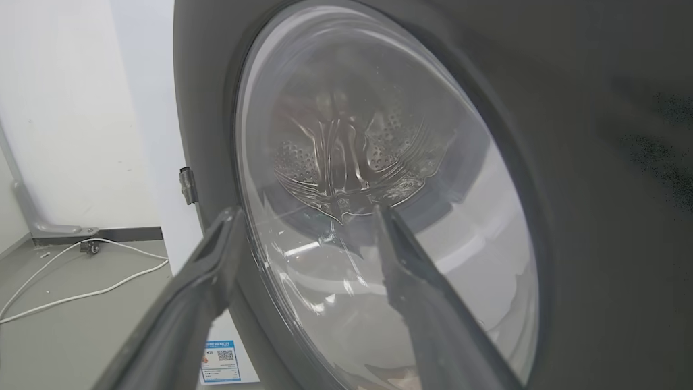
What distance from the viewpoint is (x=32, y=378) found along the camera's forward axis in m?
0.617

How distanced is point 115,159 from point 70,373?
1.976 feet

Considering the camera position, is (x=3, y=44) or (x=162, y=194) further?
(x=3, y=44)

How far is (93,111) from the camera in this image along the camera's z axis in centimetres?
88.2

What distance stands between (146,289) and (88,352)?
217mm

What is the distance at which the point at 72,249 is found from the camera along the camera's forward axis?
1027 millimetres

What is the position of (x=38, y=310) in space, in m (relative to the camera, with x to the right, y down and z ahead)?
(-0.827, 0.313, 0.787)

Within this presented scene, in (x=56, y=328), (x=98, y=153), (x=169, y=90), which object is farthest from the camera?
(x=98, y=153)

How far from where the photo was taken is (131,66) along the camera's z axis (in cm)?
36.3

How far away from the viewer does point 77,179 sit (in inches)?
37.91

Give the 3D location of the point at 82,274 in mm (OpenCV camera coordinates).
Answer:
(-805, 246, 922)

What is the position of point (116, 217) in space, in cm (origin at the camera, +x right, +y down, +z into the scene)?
(-77.4, 7.6, 103.6)

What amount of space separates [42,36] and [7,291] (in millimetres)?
731

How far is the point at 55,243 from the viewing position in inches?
40.44

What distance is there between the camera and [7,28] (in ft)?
2.479

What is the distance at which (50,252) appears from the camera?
100.8 cm

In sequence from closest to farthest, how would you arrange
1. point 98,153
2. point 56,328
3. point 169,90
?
point 169,90 < point 56,328 < point 98,153

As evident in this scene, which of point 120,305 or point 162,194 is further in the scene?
point 120,305

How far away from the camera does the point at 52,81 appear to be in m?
0.830

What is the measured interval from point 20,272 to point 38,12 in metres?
0.773

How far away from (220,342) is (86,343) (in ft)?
1.416

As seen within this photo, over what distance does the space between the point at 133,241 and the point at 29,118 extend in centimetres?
48.7
